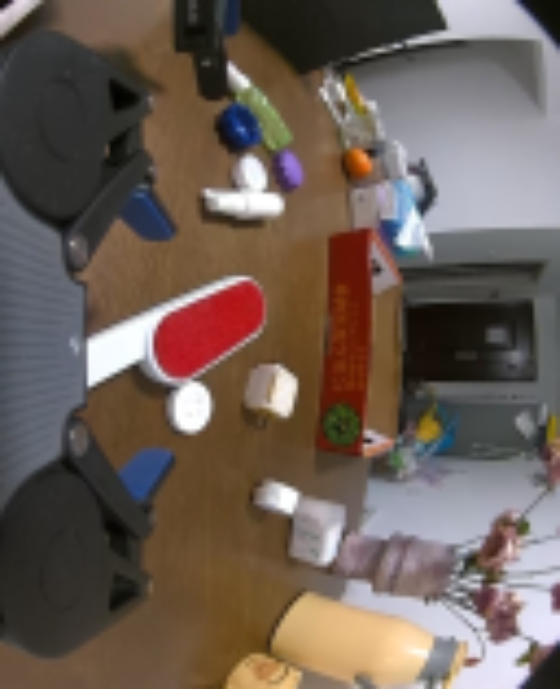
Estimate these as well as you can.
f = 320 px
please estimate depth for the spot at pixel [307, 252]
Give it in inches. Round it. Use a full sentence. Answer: The z-distance from the camera to the spot at pixel [307, 252] is 17 in.
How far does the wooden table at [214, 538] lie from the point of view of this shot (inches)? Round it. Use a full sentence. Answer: The estimated depth of the wooden table at [214, 538] from the camera is 11 in.
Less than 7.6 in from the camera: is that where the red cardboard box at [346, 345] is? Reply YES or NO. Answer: NO.
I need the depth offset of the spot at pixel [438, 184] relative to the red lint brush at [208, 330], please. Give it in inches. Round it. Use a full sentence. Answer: The spot at pixel [438, 184] is farther from the camera than the red lint brush at [208, 330] by 82 in.
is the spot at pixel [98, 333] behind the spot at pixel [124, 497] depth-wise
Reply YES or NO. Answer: YES.
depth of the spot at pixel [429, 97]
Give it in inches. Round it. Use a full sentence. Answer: The camera is separated from the spot at pixel [429, 97] by 90 in.
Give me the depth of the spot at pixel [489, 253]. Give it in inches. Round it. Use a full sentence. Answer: From where the picture was taken, the spot at pixel [489, 253] is about 100 in away.
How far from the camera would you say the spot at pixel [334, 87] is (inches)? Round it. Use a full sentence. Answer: The camera sees the spot at pixel [334, 87] at a depth of 21 in.
